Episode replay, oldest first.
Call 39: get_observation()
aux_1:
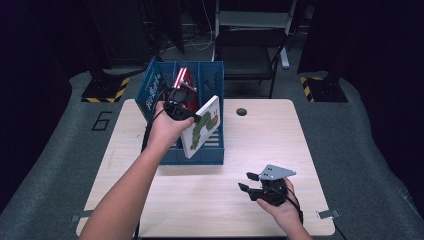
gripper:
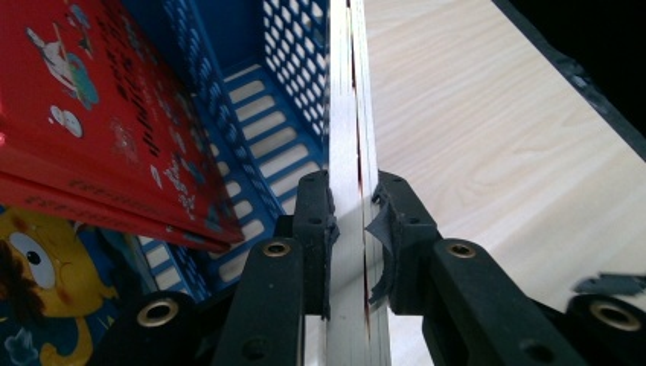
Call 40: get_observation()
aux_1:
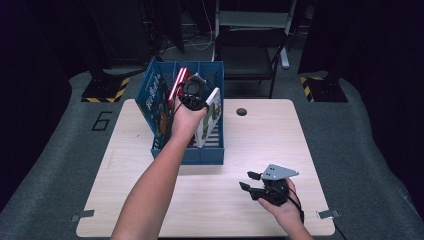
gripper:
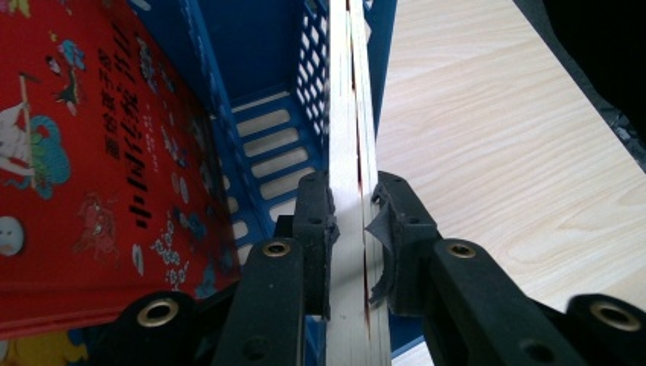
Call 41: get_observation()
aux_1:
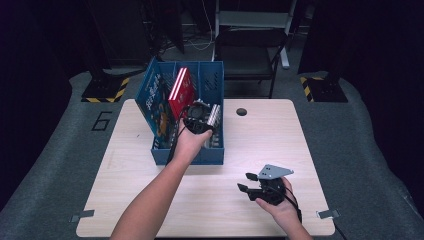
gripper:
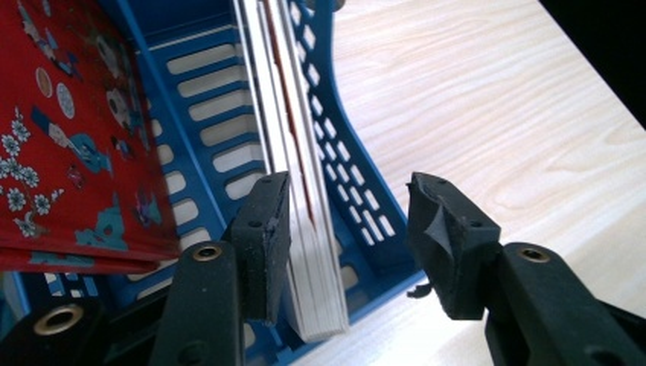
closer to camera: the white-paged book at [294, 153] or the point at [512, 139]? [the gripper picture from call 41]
the white-paged book at [294, 153]
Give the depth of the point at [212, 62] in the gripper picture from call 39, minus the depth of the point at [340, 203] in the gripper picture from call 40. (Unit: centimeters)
8.7 centimetres
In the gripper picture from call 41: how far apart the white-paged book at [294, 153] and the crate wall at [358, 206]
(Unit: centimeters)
10.3 centimetres
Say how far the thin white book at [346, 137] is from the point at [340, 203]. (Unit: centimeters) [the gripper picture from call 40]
3.1 centimetres
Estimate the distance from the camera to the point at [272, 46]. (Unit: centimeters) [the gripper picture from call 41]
13.9 centimetres
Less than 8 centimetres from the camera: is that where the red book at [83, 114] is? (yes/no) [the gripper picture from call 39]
no
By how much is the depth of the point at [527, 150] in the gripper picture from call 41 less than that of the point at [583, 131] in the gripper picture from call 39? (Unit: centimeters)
9.8 centimetres
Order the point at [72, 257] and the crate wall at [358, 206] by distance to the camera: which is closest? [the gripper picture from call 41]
the point at [72, 257]
